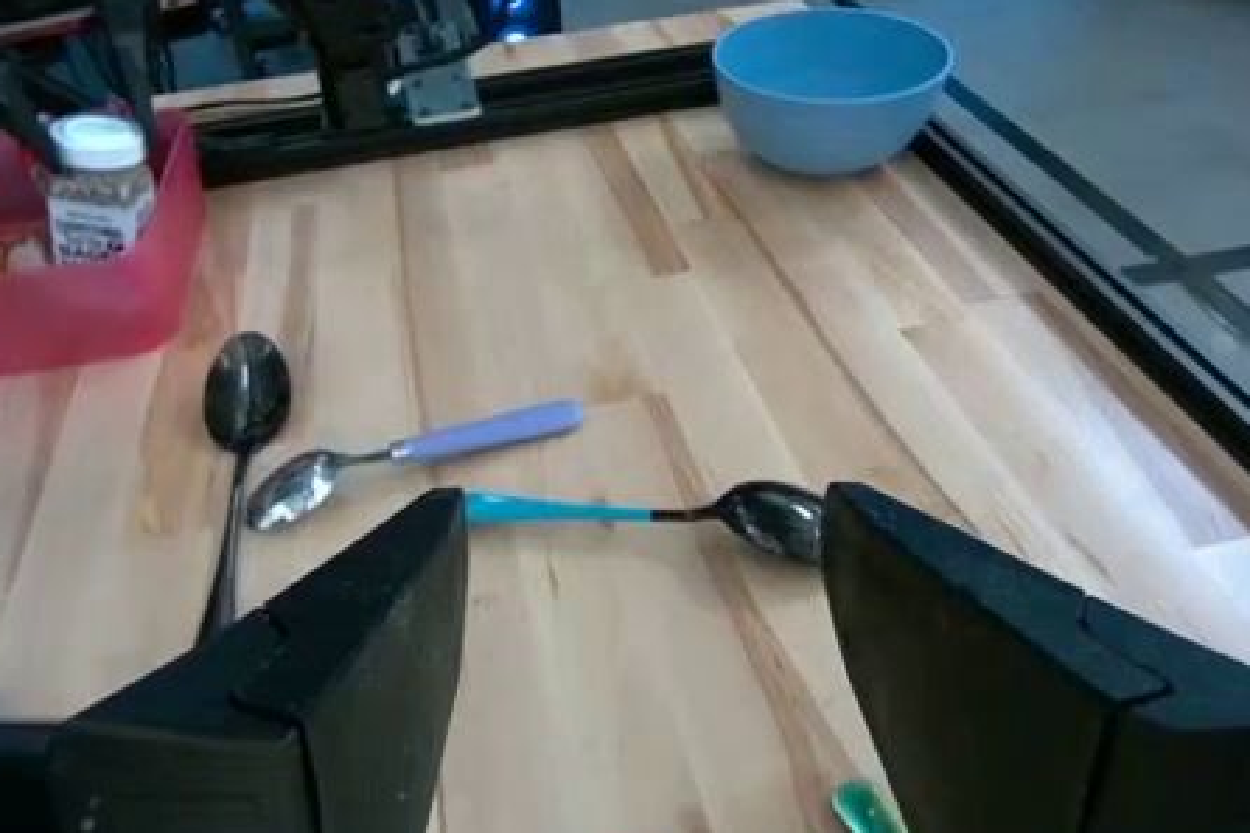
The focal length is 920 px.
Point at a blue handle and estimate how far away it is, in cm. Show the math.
Location: (531, 424)
Edge pixels: (394, 456), (585, 410)
Apparent size = sqrt((585 - 394)^2 + (456 - 410)^2) = 196 px
Physical size: about 9.3 cm
Distance = focal length * physical size / apparent size = 920 * 9.3 / 196 = 43.7 cm
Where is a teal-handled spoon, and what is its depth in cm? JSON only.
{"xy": [766, 511], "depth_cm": 37.3}
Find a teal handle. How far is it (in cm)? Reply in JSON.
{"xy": [491, 509], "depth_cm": 39.6}
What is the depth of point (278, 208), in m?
0.63
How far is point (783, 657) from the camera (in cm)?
34.4
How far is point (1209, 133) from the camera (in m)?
2.32
